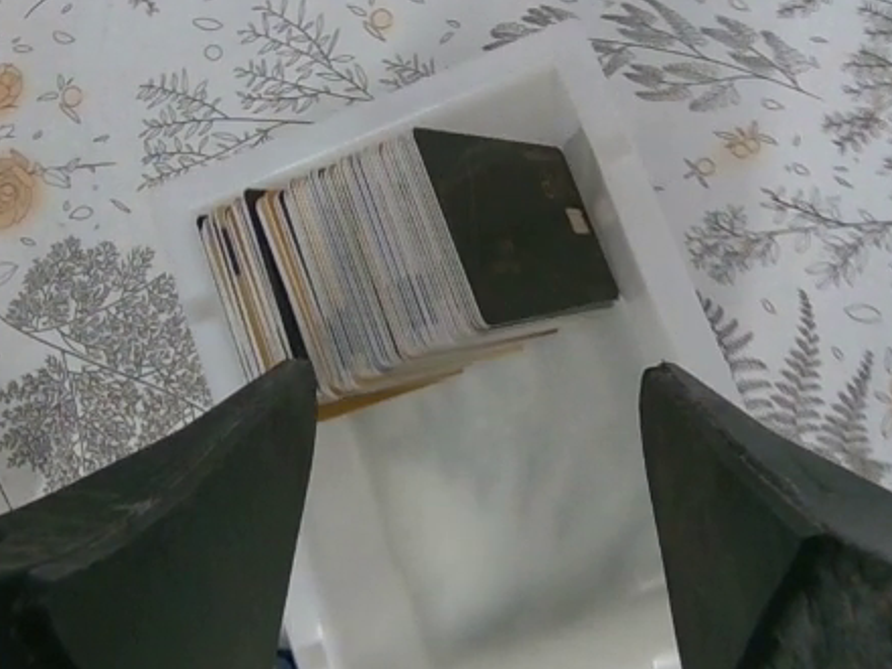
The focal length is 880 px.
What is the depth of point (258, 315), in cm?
21.7
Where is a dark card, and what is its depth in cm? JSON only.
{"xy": [528, 252], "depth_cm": 23.4}
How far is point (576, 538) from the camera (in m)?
0.278
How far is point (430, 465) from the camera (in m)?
0.286
